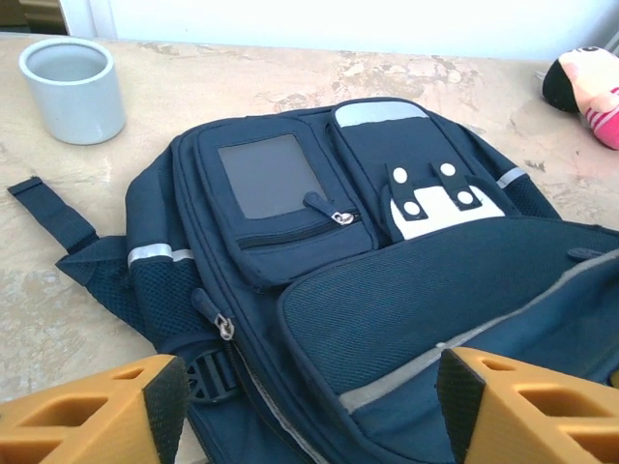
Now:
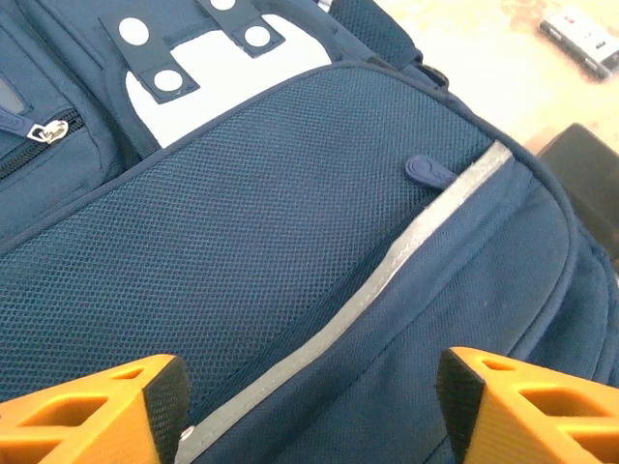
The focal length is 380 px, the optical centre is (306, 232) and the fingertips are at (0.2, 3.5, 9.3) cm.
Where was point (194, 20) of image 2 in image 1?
[428, 176]
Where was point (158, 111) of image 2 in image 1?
[405, 224]
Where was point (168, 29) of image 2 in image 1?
[413, 178]
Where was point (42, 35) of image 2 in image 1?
[342, 162]
